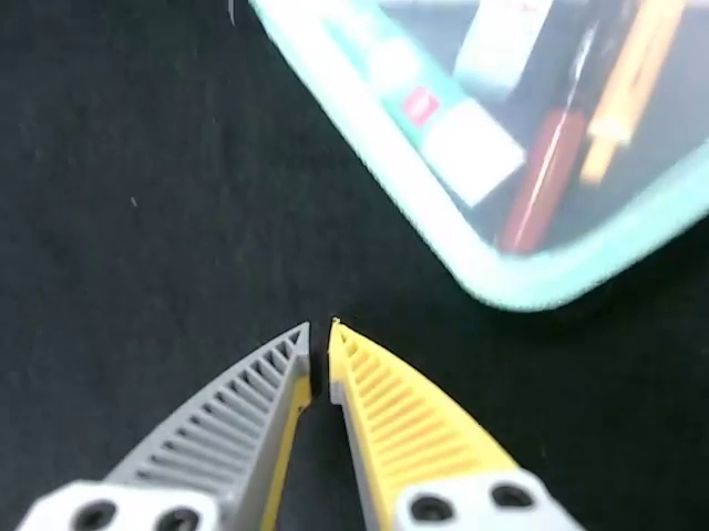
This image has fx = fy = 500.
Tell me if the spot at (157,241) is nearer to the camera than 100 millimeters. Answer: no
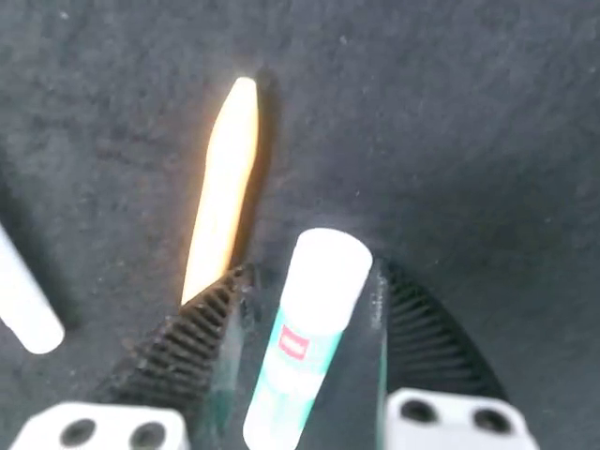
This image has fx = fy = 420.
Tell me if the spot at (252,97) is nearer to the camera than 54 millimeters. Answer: no
